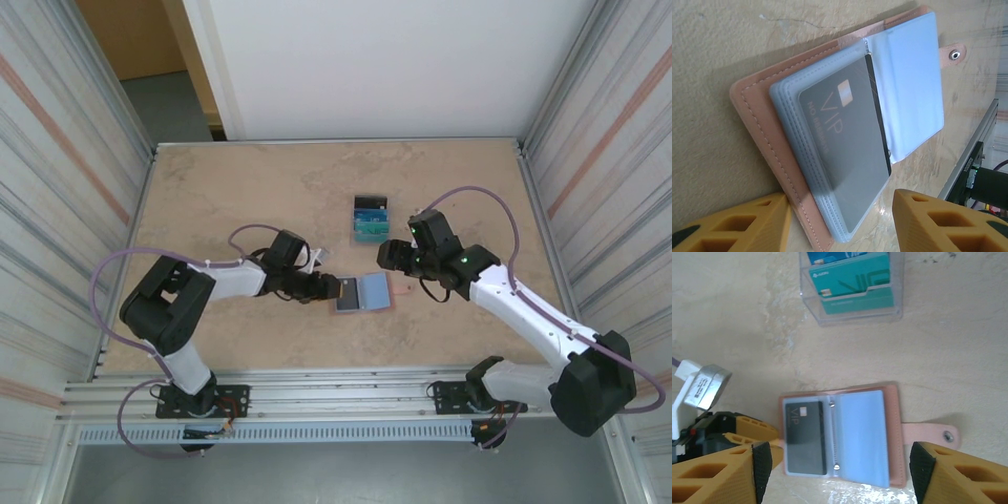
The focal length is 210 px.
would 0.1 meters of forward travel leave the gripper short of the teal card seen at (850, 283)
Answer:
yes
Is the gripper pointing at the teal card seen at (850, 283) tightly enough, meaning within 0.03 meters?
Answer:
no
